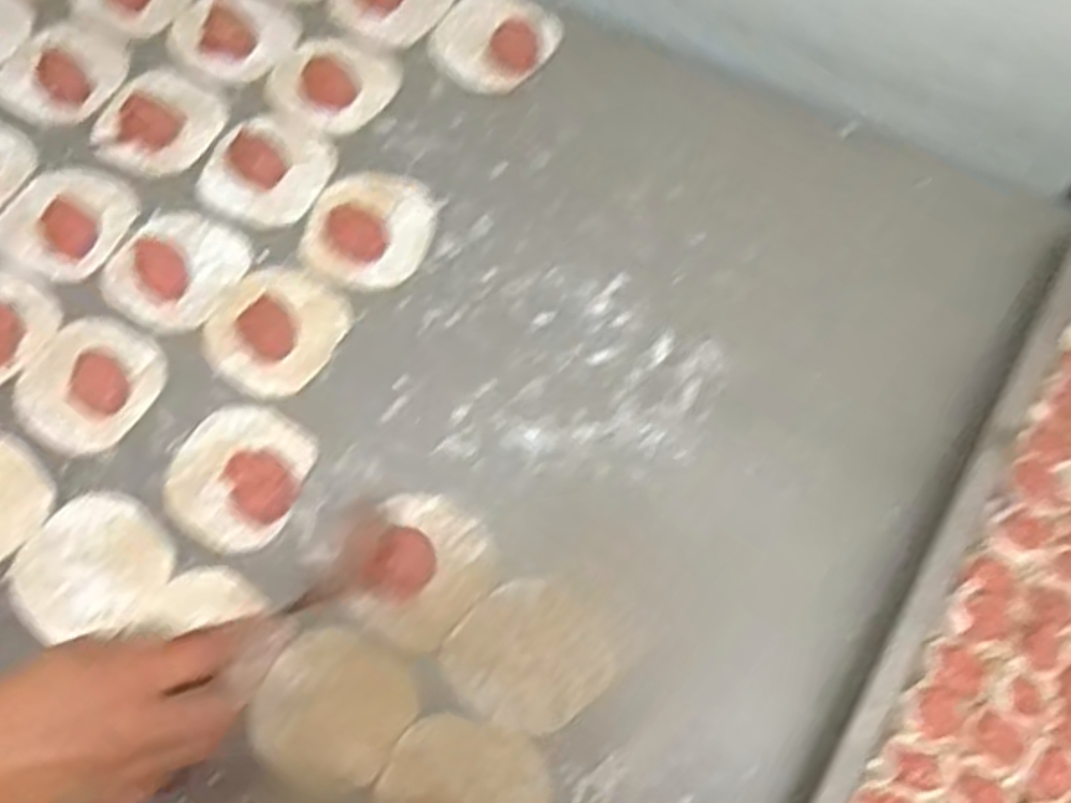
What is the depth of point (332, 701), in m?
0.537
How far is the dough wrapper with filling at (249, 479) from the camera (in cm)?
58.7
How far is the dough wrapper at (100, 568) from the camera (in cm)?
56.8
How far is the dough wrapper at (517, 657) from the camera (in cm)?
55.1
